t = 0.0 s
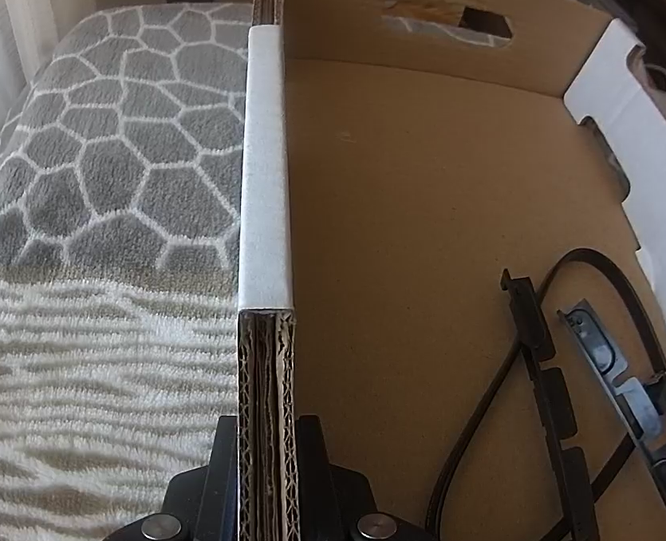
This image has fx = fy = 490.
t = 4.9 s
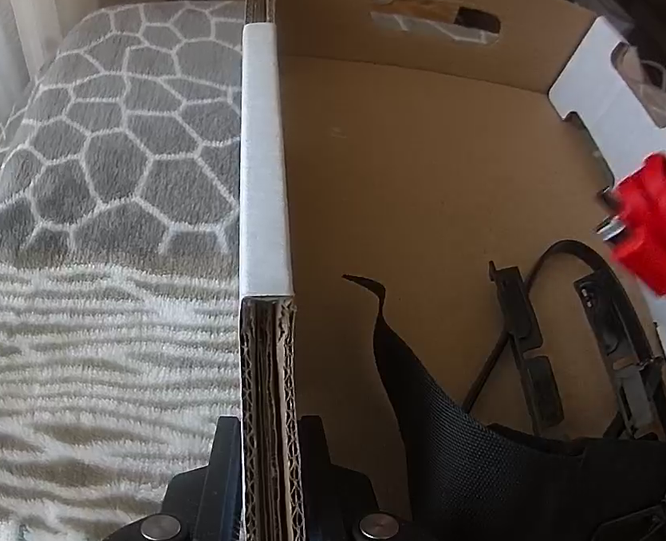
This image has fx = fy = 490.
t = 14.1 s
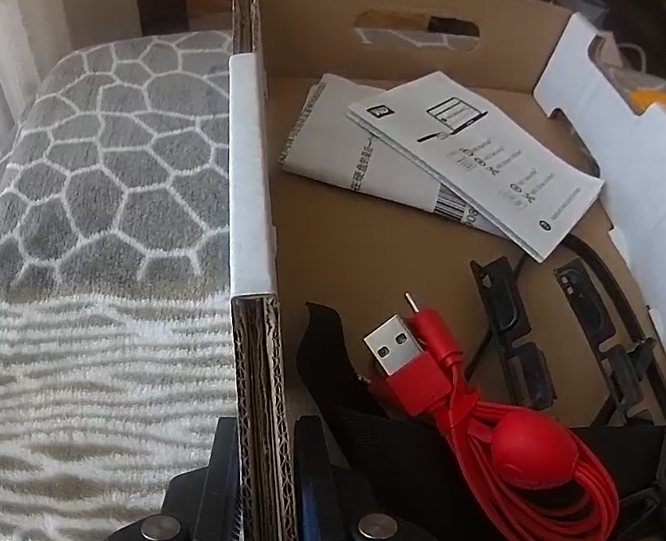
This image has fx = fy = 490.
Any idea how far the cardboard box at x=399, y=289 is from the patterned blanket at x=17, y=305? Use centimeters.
14.2 cm.

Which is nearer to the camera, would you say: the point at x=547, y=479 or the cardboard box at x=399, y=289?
The point at x=547, y=479.

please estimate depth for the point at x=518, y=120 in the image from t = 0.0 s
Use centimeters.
22.5 cm.

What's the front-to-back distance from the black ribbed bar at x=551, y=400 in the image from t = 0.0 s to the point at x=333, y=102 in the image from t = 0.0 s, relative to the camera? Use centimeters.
6.9 cm.

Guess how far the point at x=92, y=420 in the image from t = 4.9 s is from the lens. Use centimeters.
12.7 cm.

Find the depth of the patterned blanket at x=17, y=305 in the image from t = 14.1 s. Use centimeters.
15.8 cm.

